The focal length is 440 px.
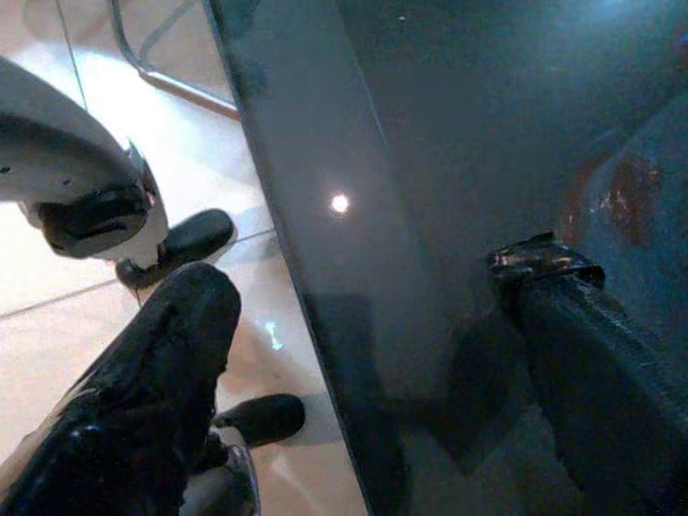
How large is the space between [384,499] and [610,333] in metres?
0.074

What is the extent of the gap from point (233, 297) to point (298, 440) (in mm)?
614

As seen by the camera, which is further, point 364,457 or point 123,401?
point 364,457

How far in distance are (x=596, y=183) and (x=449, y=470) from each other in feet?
0.299

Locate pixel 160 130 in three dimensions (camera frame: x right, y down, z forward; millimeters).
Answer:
(-300, -205, 728)

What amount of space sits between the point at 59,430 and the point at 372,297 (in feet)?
0.284

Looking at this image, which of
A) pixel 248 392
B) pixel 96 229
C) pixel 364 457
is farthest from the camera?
pixel 248 392

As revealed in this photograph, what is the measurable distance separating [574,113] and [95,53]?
2.780 ft

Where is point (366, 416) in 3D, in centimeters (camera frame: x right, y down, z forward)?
(0.7, 4.5, 11.9)

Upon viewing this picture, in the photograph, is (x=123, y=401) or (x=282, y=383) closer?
(x=123, y=401)

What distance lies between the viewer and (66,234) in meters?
0.331

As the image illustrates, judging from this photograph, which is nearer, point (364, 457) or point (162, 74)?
point (364, 457)

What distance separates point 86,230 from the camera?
334 millimetres

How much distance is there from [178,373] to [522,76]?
132 mm

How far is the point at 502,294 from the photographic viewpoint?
0.323ft

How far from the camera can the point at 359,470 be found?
0.116m

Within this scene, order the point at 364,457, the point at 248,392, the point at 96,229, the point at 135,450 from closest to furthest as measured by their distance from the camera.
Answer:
the point at 135,450
the point at 364,457
the point at 96,229
the point at 248,392

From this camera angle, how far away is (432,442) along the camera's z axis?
0.383 ft

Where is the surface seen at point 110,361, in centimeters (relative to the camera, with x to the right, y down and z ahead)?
(-3.5, 1.6, 6.5)

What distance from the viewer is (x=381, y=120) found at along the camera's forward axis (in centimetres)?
14.4

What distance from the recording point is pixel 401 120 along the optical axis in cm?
14.3

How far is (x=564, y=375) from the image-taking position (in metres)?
0.078

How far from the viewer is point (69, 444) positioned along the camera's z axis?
55mm
